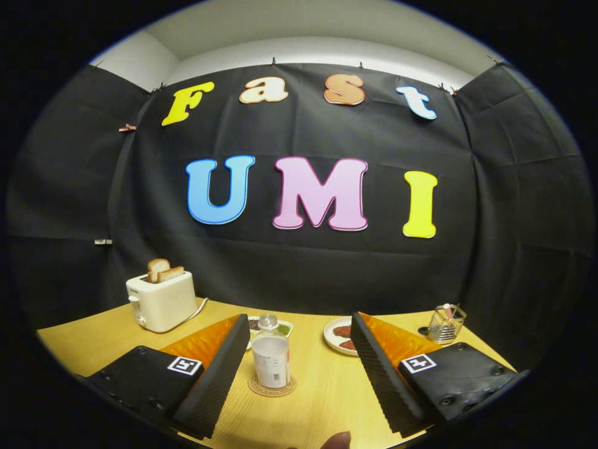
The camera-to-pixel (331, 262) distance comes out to 0.711 m.
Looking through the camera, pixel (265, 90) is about 0.772 m away.
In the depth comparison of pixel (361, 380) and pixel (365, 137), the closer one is pixel (361, 380).
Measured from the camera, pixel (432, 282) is 0.665 m away.
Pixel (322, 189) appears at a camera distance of 0.717 m.
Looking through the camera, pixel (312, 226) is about 0.720 m away.
